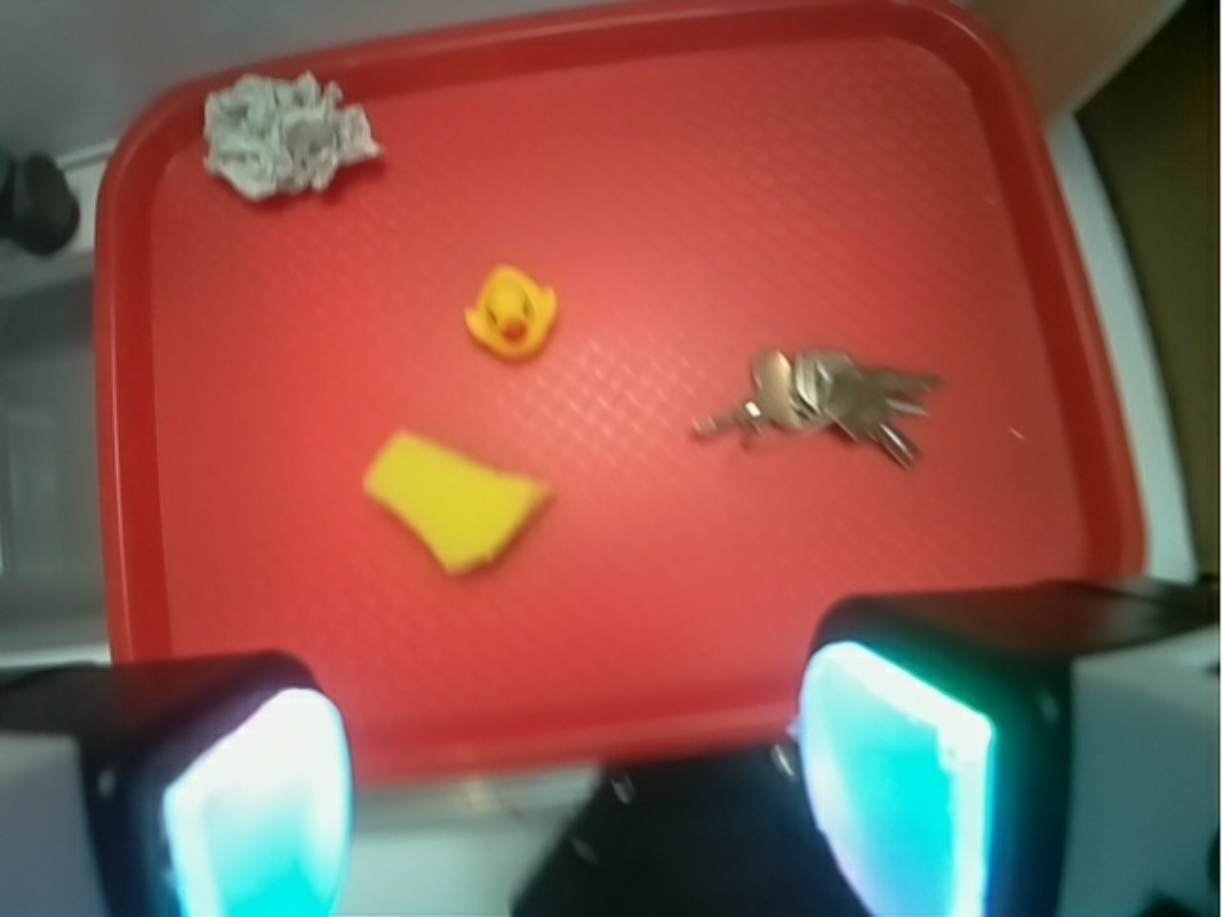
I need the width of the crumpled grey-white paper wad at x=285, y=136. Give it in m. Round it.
0.05
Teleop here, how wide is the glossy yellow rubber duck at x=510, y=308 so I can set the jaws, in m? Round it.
0.03
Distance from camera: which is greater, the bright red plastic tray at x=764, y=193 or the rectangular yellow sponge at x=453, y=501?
bright red plastic tray
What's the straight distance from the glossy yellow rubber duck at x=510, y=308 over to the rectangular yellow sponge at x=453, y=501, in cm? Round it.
7
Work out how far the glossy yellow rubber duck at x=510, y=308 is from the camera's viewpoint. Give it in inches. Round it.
9
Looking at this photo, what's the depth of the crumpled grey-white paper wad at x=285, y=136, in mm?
234
